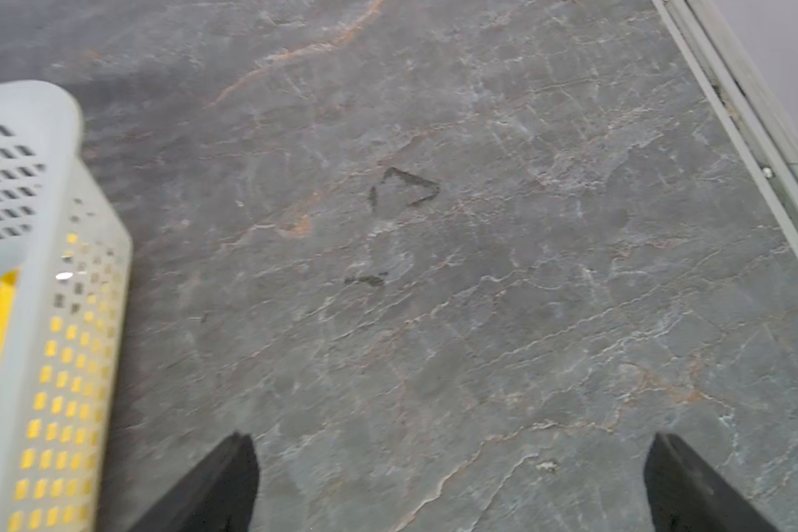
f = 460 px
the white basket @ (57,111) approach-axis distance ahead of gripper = 16 cm
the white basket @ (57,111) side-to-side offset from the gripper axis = left by 19 cm
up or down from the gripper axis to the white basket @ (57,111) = up
